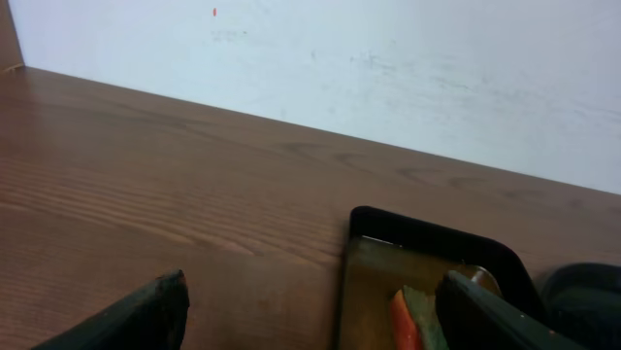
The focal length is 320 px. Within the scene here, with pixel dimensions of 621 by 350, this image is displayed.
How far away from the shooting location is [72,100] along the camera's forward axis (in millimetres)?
515

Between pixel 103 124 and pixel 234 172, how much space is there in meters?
0.221

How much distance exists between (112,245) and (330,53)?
0.420 meters

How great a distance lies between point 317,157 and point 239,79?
0.203 meters

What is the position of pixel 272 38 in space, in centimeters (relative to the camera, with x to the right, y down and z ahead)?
(-6.8, -22.8, 52.2)

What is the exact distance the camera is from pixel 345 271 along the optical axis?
1.009 ft

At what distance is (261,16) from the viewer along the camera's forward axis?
0.506m

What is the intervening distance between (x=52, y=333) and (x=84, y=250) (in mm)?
80

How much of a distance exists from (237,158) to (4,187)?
0.839 ft

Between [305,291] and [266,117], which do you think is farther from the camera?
[266,117]

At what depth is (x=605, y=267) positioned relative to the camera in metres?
0.389

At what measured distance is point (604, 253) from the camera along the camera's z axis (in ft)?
1.483

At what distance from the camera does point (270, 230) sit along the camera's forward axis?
352mm

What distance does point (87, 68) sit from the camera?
0.573 metres

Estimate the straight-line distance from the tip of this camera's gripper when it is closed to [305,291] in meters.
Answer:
0.210

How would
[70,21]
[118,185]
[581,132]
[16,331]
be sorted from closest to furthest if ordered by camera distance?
[16,331] < [118,185] < [70,21] < [581,132]

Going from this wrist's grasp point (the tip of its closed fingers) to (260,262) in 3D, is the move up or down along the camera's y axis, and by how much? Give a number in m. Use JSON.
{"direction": "down", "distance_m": 0.051}

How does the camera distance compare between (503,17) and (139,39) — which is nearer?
(503,17)

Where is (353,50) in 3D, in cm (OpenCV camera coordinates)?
(6.8, -21.0, 52.6)

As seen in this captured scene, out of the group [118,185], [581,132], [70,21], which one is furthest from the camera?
[581,132]

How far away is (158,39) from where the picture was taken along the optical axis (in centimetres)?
53.9

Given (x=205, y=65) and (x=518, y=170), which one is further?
(x=518, y=170)

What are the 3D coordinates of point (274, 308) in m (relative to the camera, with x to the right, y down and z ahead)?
(-0.034, 0.114, 0.270)

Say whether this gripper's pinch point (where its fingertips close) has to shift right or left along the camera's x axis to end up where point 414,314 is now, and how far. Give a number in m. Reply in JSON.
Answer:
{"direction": "right", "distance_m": 0.084}

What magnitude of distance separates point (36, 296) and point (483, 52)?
2.115 ft

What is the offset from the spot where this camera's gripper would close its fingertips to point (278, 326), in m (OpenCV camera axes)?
(-0.027, 0.090, 0.163)

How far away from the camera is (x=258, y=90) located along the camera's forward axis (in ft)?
1.874
